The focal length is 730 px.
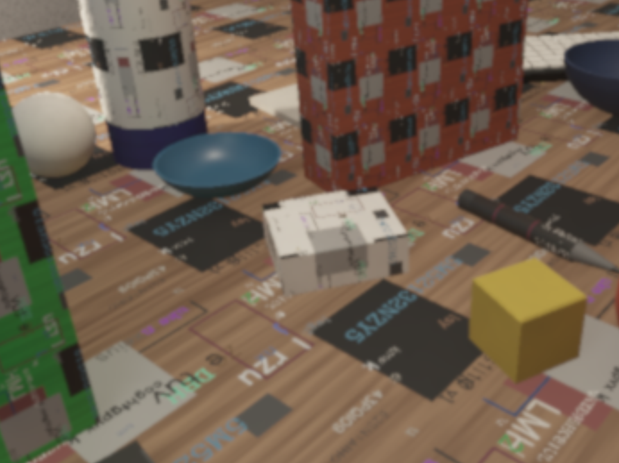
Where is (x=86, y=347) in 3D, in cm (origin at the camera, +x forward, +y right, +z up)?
(45.3, -13.2, -6.9)

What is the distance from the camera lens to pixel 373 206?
513 millimetres

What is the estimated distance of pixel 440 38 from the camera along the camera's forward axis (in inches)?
22.31

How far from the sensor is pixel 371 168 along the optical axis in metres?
0.587

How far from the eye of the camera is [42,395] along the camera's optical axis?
0.369m

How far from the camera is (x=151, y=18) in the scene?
1.940ft

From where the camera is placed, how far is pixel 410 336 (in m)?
0.436

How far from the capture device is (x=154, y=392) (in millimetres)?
415

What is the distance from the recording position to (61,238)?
1.857 feet

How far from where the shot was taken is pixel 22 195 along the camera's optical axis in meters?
0.324
